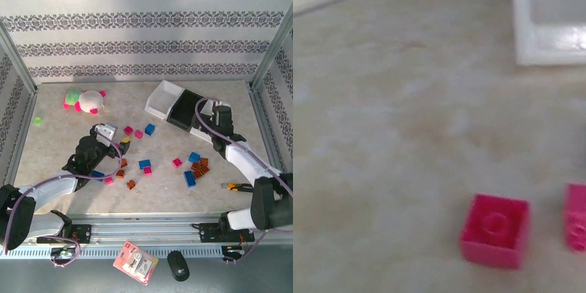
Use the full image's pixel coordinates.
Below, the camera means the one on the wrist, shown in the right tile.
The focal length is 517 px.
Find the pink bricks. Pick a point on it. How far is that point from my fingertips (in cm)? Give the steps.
Where the fingertips would meet: at (514, 266), depth ≈ 9.4 cm
Pink bricks: at (496, 229), depth ≈ 27.7 cm
Forward = object depth − fingertip depth = 27.7 − 9.4 = 18.3 cm
Right of the fingertips ≈ -0.8 cm
Down from the fingertips ≈ 4.7 cm
Total distance = √(forward² + right² + down²) = √(18.3² + (-0.8)² + 4.7²) = 18.9 cm
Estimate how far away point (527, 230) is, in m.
0.29
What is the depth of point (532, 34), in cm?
36.8
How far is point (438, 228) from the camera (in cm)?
30.1
